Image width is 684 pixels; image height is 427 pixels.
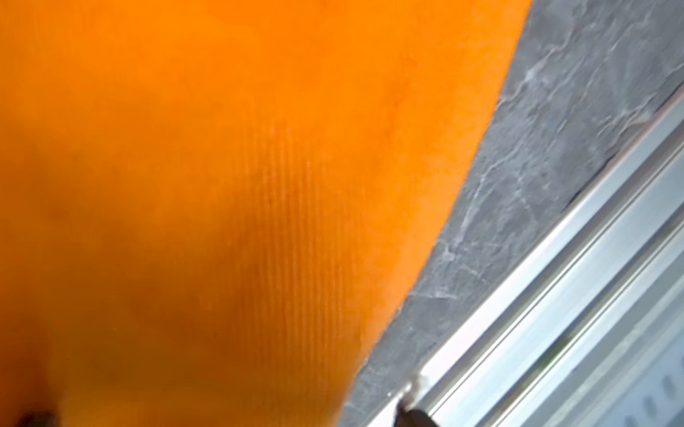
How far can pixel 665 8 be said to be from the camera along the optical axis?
163 mm

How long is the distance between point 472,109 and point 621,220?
9.6cm

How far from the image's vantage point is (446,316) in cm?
16.1

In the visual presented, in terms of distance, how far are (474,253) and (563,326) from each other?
2.20 inches

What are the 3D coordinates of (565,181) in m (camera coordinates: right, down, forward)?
(0.065, -0.010, 0.168)

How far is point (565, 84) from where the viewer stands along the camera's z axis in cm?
15.4

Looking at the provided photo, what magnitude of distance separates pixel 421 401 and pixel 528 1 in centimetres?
11.4

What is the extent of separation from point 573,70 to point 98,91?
0.133 meters

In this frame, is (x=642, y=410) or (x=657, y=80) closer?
(x=657, y=80)

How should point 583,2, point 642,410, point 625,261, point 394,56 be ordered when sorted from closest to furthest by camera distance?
1. point 394,56
2. point 583,2
3. point 625,261
4. point 642,410

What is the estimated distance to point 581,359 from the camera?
20.5cm

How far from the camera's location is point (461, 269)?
15.7 cm

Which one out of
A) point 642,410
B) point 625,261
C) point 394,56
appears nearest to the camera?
point 394,56

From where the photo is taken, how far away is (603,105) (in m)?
0.165

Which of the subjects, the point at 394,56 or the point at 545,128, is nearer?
the point at 394,56

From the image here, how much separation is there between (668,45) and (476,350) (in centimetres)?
10.5

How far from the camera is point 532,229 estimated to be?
168 millimetres

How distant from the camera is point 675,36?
170 mm

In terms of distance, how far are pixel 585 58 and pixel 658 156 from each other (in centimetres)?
5.3

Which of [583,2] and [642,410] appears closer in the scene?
[583,2]

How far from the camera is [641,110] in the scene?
17.5cm

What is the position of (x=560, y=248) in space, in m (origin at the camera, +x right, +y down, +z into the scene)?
(0.067, 0.009, 0.178)

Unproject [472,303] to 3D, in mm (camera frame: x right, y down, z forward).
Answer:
(37, 25, 165)
